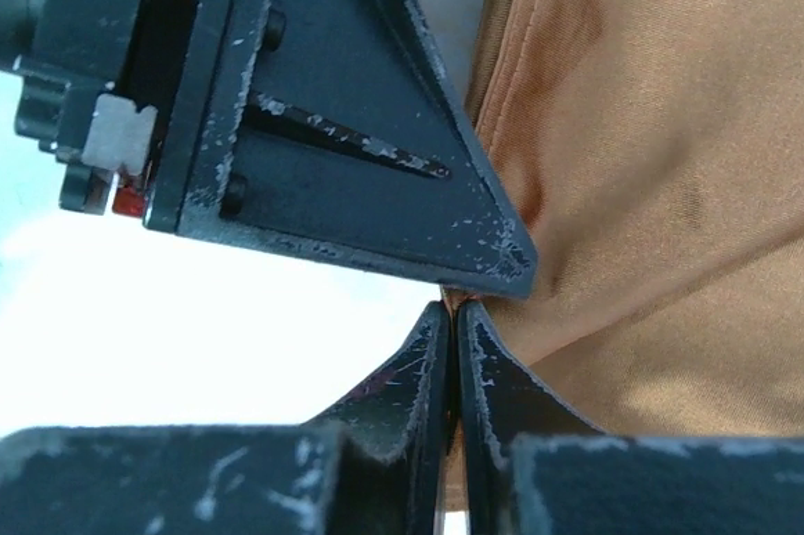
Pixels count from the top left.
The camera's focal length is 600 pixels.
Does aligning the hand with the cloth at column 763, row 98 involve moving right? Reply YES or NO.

YES.

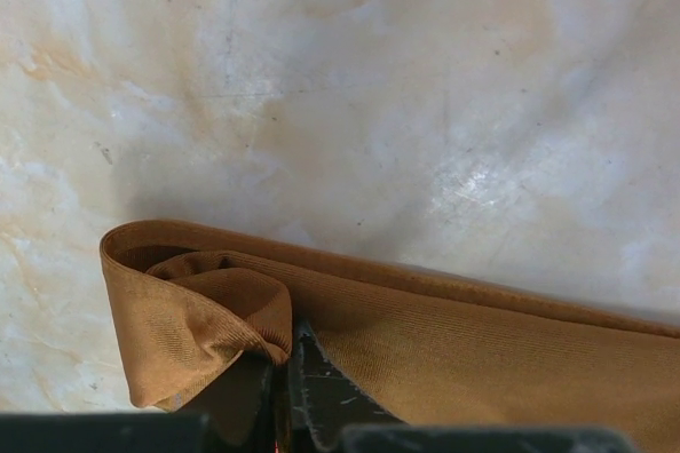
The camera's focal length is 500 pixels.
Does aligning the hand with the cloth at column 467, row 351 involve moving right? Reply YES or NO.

YES.

